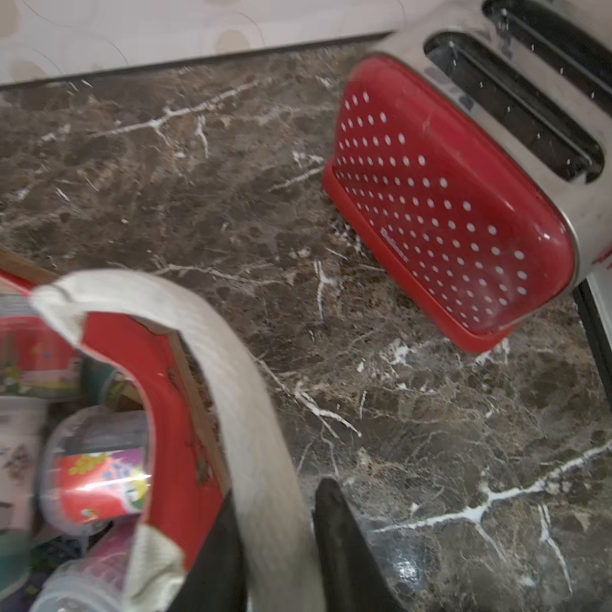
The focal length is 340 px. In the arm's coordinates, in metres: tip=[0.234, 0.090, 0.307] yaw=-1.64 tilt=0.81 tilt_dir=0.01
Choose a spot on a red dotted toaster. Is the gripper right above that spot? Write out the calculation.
Red dotted toaster: at (447, 212)
Going straight down, the gripper lands at: (285, 498)
Gap right in the picture ≈ 0.117 m
Gap up in the picture ≈ 0.173 m
Picture right, in the arm's axes = (cos(yaw), sin(yaw)) = (cos(-1.64), sin(-1.64)) = (-0.069, -0.998)
Picture up, in the arm's axes = (-sin(yaw), cos(yaw)) = (0.998, -0.069)
Move = gap right × picture right + gap up × picture up = 0.117 × (-0.069, -0.998) + 0.173 × (0.998, -0.069) = (0.165, -0.129) m
Goal = tip + move = (0.234, 0.090) + (0.165, -0.129) = (0.399, -0.039) m
Length of the move = √(0.165² + (-0.129)²) = 0.209 m
Lined up (within 0.02 m)? 0.209 ≥ 0.02, so no
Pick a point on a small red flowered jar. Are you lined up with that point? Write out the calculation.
Small red flowered jar: at (92, 477)
Going straight down, the gripper lands at: (285, 498)
Gap right in the picture ≈ -0.118 m
Gap up in the picture ≈ -0.007 m, ignoring height (the point only appears above the landing spot because of the viewpoint)
Picture right, in the arm's axes = (cos(yaw), sin(yaw)) = (cos(-1.64), sin(-1.64)) = (-0.069, -0.998)
Picture up, in the arm's axes = (-sin(yaw), cos(yaw)) = (0.998, -0.069)
Move = gap right × picture right + gap up × picture up = -0.118 × (-0.069, -0.998) + (-0.007) × (0.998, -0.069) = (0.001, 0.118) m
Goal = tip + move = (0.234, 0.090) + (0.001, 0.118) = (0.235, 0.208) m
Length of the move = √(0.001² + 0.118²) = 0.118 m
Lined up (within 0.02 m)? 0.118 ≥ 0.02, so no
